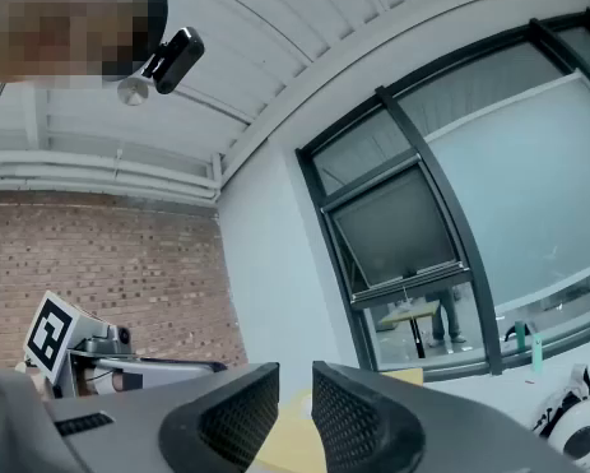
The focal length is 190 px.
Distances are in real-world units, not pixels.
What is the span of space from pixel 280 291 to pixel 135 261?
52.49 inches

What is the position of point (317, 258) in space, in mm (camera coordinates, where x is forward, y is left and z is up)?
(1417, -171, -159)

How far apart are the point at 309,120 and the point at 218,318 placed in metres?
2.075

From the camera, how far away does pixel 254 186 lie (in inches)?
75.16

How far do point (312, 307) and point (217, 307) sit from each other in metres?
1.065

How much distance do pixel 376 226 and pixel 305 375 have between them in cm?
135.2

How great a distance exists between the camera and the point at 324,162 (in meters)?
1.911

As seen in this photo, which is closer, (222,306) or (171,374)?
(171,374)

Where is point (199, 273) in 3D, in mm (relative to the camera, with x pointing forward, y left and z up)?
(1825, 983, -358)

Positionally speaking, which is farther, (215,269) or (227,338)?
(215,269)

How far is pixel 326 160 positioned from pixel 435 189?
1.076 meters

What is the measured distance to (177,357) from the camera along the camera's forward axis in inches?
50.75

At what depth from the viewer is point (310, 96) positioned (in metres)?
1.524

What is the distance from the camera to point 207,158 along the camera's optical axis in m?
2.048

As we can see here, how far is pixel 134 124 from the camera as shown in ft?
4.405

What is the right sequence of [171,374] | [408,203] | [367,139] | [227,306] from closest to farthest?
[171,374]
[408,203]
[367,139]
[227,306]

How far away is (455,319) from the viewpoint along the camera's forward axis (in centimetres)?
111.9

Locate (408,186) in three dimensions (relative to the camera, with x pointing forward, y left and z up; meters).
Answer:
(1.356, -0.856, 0.399)

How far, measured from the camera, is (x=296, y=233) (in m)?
1.498

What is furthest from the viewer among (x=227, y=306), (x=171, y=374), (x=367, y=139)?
(x=227, y=306)

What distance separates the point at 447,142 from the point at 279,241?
59.69 inches

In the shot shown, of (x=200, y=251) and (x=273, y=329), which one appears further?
(x=200, y=251)

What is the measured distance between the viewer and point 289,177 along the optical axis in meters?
1.615
